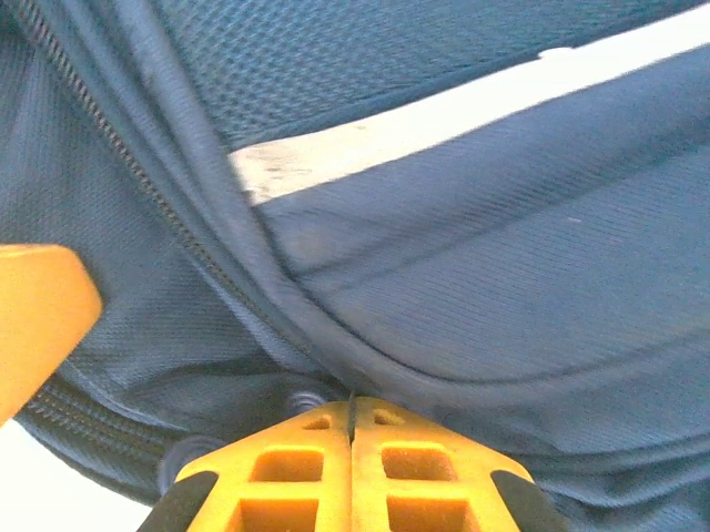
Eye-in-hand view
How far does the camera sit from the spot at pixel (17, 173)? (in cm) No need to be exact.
~8 cm

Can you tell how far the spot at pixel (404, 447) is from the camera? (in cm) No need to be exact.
~7 cm

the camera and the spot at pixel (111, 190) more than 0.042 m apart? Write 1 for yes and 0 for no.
1

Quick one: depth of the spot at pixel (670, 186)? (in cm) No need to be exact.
~8 cm

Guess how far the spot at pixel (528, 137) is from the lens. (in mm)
~77 mm

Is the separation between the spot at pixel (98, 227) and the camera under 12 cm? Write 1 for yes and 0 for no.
1

